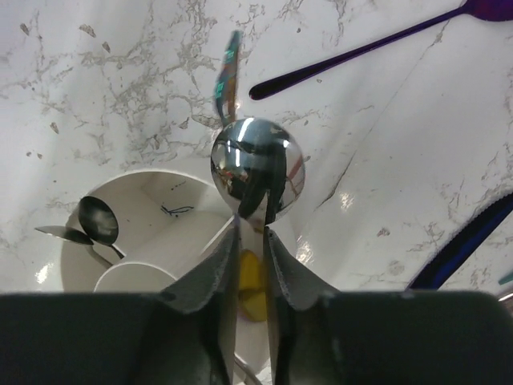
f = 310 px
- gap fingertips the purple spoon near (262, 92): 13.6 cm.
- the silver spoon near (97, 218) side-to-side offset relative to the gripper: 8.9 cm left.
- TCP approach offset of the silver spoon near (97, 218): 2.5 cm.
